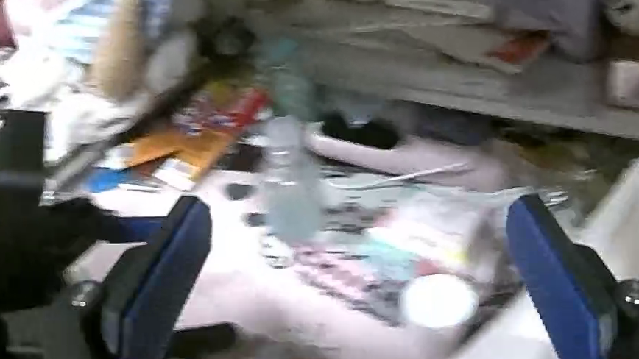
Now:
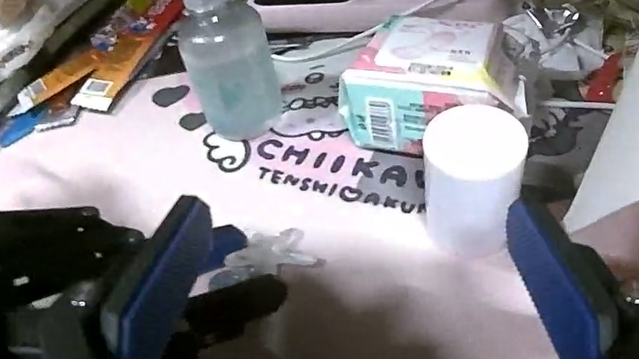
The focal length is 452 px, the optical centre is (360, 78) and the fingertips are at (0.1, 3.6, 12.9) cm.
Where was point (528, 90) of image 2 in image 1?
[498, 259]
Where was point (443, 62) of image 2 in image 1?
[437, 238]
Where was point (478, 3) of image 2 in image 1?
[487, 173]
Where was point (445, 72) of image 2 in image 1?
[435, 246]
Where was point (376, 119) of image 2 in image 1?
[385, 262]
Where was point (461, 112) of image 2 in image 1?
[435, 279]
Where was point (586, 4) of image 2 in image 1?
[575, 186]
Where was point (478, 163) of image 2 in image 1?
[434, 317]
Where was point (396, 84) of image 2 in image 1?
[401, 246]
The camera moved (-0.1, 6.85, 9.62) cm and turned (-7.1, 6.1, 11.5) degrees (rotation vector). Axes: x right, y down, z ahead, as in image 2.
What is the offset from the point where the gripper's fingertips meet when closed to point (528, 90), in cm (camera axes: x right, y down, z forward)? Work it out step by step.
Match in image 1: (498, 259)
Lens distortion: too large to triangulate
Depth: about 22.5 cm
Right of the camera: about 8.8 cm
Down from the camera: about 0.6 cm
From the fingertips = (right, down, depth) - fingertips = (8.8, 0.6, 22.5) - (0.1, 3.6, 12.9) = (8.7, -3.0, 9.6) cm
Is that point where the fingertips would close? no
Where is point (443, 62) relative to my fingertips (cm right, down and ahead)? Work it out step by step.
Match in image 1: (437, 238)
Lens distortion: too large to triangulate
Depth: about 20.2 cm
Right of the camera = (x - centre x) * depth / focal length = (443 - 360) * 20.2 / 452 = 3.7 cm
Down from the camera = (y - centre y) * depth / focal length = (62 - 78) * 20.2 / 452 = -0.7 cm
From the fingertips = (right, down, depth) - fingertips = (3.7, -0.7, 20.2) - (0.1, 3.6, 12.9) = (3.6, -4.3, 7.3) cm
Is that point where the fingertips would close? no
